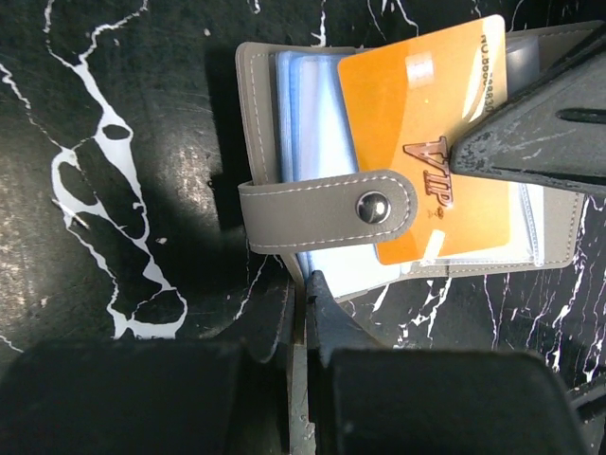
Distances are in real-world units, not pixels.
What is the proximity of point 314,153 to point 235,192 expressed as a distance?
0.033 meters

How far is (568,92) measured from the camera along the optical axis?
0.116 meters

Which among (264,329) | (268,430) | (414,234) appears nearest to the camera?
(268,430)

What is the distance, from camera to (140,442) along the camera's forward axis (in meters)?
0.029

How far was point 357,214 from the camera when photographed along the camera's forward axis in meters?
0.106

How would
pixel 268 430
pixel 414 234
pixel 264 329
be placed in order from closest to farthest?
pixel 268 430 → pixel 264 329 → pixel 414 234

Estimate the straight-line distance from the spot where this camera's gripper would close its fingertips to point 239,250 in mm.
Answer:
27

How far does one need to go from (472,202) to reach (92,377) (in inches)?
5.60

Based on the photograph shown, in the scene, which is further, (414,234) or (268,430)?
(414,234)

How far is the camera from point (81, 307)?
120mm

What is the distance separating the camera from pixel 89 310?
12.1 cm

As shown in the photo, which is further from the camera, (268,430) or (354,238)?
(354,238)

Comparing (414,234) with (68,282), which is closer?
(68,282)

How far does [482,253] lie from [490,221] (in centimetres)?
2.5

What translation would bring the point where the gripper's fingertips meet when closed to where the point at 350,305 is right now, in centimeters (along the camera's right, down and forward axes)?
(2.4, 1.6, 2.4)

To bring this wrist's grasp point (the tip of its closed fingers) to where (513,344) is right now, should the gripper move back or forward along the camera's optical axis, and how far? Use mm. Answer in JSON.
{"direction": "forward", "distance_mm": 98}

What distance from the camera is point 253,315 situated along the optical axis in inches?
3.77

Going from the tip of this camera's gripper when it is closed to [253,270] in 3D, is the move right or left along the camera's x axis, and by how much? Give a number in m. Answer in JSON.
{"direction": "left", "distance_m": 0.018}

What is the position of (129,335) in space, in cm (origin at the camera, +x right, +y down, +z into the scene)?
(-6.2, 3.7, 12.9)

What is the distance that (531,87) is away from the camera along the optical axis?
12.2 centimetres

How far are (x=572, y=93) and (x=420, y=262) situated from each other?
0.087 meters

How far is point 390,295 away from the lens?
0.184 meters

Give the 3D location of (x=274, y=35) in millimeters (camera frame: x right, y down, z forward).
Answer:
(-11, -69, 130)

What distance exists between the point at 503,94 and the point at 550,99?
0.015 m

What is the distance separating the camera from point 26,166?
105mm

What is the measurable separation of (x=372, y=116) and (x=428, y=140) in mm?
23

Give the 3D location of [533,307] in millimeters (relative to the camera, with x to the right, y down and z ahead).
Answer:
(156, 52, 249)
